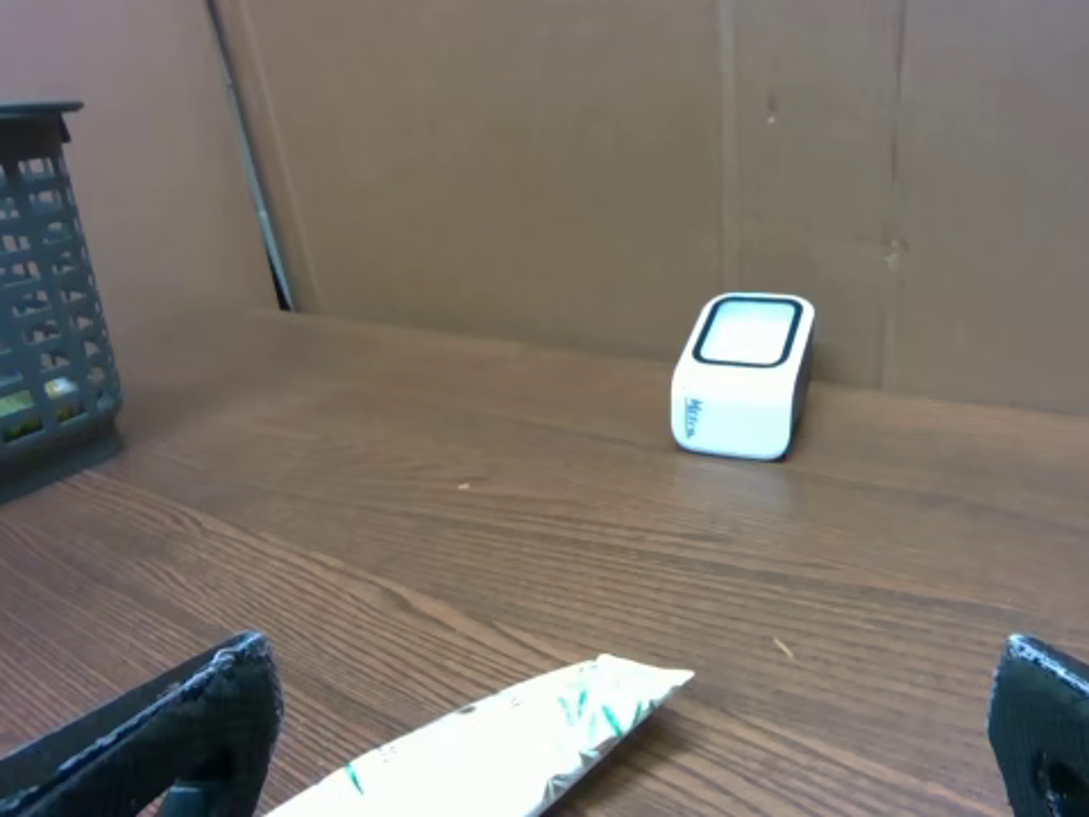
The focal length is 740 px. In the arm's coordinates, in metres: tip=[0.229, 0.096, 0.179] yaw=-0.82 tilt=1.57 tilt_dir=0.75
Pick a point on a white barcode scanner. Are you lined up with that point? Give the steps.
White barcode scanner: pixel (740, 375)
Spot straight below the gripper: below the picture
Gap right in the picture ≈ 0.066 m
Gap up in the picture ≈ 0.413 m
Picture right, in the arm's axes = (cos(yaw), sin(yaw)) = (cos(-0.82), sin(-0.82)) = (0.682, -0.731)
Picture up, in the arm's axes = (-sin(yaw), cos(yaw)) = (0.731, 0.682)
Move = gap right · picture right + gap up · picture up = 0.066 · (0.682, -0.731) + 0.413 · (0.731, 0.682) = (0.347, 0.233) m
Goal = tip + move = (0.229, 0.096) + (0.347, 0.233) = (0.576, 0.329) m
Length of the move = √(0.347² + 0.233²) = 0.418 m
Lined up (within 0.02 m)? 0.418 ≥ 0.02, so no
